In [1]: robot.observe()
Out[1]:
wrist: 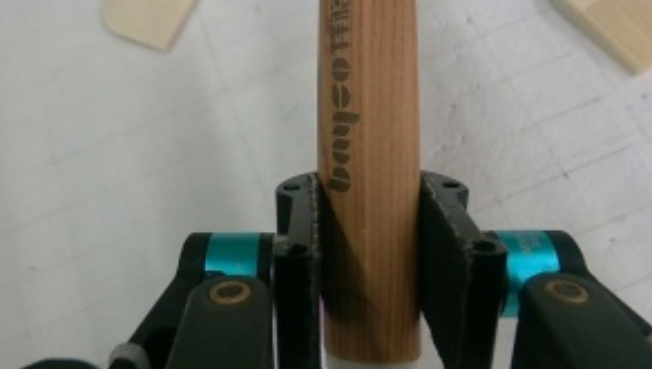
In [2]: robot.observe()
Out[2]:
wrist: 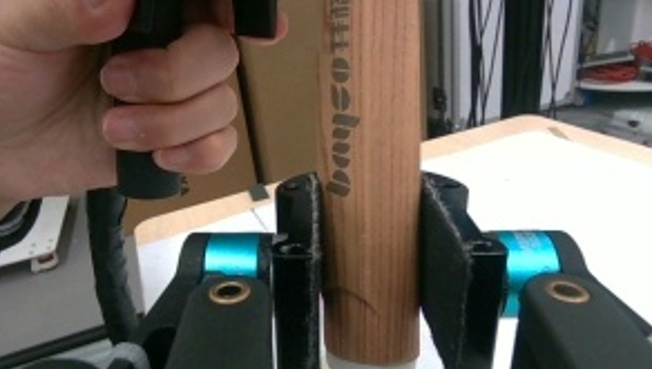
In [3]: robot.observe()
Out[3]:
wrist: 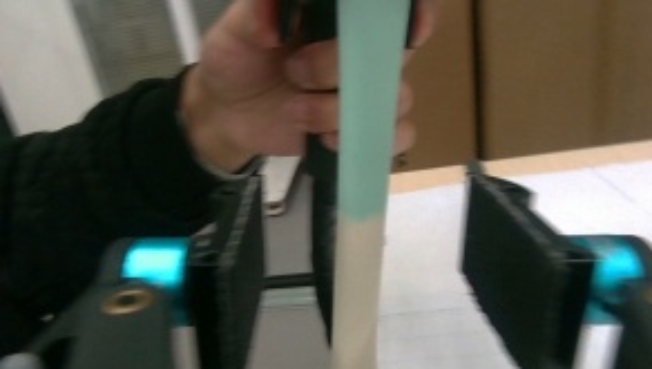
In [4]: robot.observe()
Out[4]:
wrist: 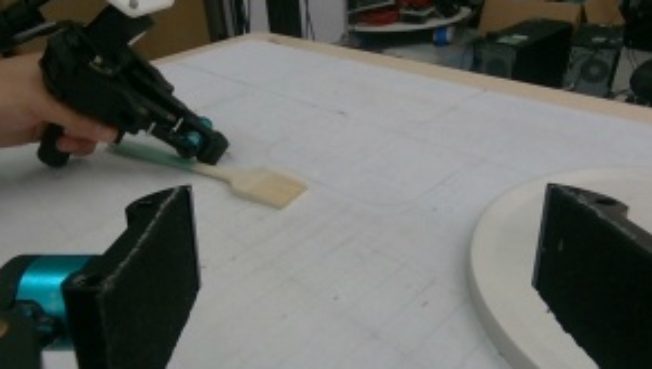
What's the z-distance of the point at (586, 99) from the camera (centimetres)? 44.4
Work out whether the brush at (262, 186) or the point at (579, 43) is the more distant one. point at (579, 43)
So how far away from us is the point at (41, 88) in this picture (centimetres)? 33.3
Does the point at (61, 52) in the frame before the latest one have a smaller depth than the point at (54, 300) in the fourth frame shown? no
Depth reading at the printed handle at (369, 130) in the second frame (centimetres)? 8.7
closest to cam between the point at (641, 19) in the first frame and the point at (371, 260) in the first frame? point at (371, 260) in the first frame
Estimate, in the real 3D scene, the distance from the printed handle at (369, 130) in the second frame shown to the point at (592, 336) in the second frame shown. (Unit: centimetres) 4.6
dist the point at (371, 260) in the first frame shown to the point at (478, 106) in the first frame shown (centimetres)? 10.2
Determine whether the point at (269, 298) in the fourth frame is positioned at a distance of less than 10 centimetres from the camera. no
